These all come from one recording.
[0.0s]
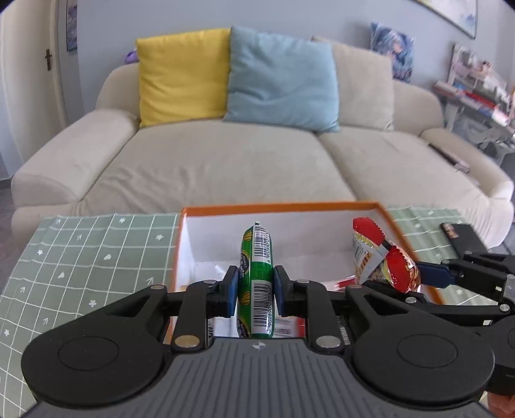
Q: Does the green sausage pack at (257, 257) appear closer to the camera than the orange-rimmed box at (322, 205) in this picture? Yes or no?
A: Yes
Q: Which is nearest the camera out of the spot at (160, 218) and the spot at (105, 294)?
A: The spot at (105, 294)
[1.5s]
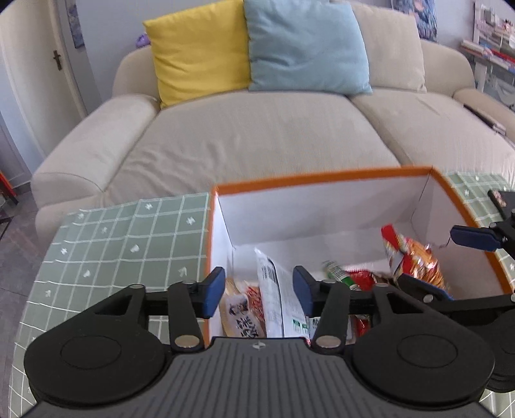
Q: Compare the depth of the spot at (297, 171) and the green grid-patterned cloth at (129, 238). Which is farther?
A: The spot at (297, 171)
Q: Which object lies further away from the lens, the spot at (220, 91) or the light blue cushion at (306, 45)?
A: The spot at (220, 91)
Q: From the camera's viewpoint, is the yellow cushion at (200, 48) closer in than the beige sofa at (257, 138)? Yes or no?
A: No
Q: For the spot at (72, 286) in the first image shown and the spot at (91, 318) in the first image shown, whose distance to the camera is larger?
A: The spot at (72, 286) in the first image shown
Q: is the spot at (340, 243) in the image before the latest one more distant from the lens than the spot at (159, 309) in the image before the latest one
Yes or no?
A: Yes
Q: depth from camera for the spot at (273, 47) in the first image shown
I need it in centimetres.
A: 73.8 cm
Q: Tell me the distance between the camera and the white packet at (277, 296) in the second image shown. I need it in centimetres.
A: 22.1 cm
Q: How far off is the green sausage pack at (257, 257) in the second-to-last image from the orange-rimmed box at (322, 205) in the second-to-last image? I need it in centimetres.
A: 20.6 cm
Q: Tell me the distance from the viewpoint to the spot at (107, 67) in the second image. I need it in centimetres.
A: 91.2 cm
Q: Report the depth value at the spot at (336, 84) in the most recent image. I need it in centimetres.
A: 69.2 cm
